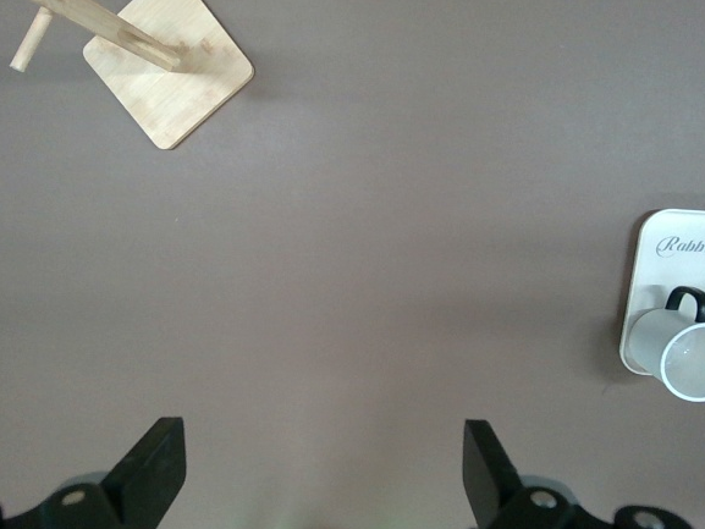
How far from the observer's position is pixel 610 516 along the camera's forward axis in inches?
26.65

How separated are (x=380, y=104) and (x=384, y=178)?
0.302 feet

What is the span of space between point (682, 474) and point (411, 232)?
0.517 m

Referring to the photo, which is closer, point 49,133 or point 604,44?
point 604,44

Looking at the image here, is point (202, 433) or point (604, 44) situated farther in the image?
point (202, 433)

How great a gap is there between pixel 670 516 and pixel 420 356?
0.558 meters

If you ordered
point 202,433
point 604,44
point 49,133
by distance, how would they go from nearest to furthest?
point 604,44
point 49,133
point 202,433

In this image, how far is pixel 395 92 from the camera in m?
0.589

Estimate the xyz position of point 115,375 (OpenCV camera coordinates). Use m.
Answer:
(-0.341, 0.160, 0.678)

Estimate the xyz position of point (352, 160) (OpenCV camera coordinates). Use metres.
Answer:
(0.000, -0.133, 0.607)

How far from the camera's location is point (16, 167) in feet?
2.071

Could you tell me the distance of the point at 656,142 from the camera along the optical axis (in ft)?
1.912

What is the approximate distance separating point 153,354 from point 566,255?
1.905 ft

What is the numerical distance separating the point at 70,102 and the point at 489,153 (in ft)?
1.787

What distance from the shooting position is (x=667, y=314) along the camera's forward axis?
0.585 m

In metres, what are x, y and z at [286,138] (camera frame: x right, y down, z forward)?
(-0.084, -0.161, 0.606)

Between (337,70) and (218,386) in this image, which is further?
(218,386)

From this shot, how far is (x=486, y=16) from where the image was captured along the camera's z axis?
56.7cm

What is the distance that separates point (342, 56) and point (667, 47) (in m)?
0.390

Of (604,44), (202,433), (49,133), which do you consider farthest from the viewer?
(202,433)

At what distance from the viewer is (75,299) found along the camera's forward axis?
660mm

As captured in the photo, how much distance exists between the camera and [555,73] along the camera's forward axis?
575mm

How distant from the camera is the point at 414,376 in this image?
65.4cm
